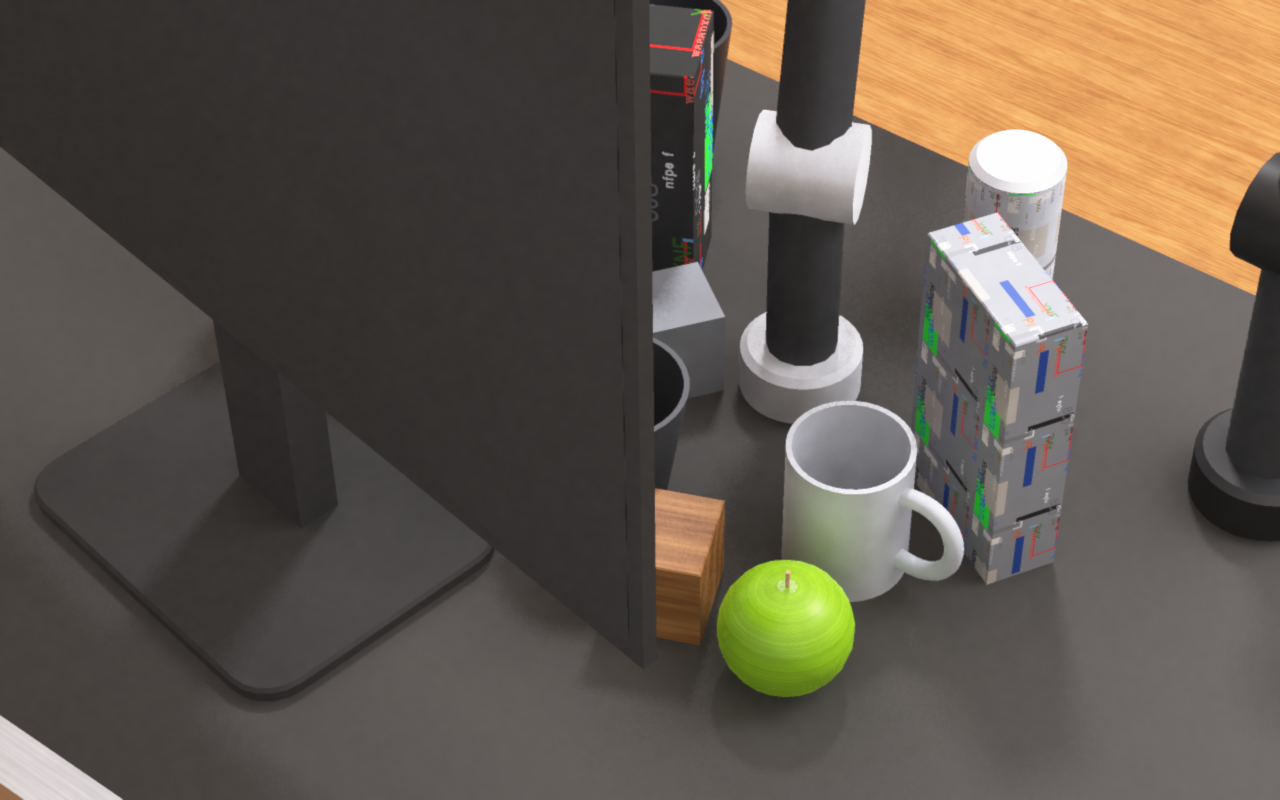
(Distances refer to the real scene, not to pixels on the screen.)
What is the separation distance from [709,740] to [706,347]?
0.820 feet

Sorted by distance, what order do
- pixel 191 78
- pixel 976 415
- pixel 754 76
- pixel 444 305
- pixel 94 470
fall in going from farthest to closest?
pixel 754 76 > pixel 94 470 > pixel 976 415 > pixel 191 78 > pixel 444 305

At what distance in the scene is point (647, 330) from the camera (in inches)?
40.40

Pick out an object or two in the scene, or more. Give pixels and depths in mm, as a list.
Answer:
- box (995, 394): 1305 mm
- mug (861, 519): 1336 mm

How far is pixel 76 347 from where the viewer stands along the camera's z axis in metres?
1.526

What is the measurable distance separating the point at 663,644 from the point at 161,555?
0.271m

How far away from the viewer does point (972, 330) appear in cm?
130.8

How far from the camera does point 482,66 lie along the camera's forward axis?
100.9cm

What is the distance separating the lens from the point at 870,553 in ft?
4.448

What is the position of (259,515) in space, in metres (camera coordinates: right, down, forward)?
(-0.204, 0.062, 1.416)

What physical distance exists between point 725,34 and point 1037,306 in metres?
0.359

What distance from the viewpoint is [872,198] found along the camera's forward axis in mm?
1613

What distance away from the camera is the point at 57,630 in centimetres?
137.2

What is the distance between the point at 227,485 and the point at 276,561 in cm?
6.4

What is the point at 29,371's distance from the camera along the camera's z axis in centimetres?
151.2

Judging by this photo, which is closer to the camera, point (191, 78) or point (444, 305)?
point (444, 305)

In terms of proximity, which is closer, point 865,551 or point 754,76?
point 865,551

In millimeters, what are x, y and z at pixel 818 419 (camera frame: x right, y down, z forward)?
(93, 10, 1370)
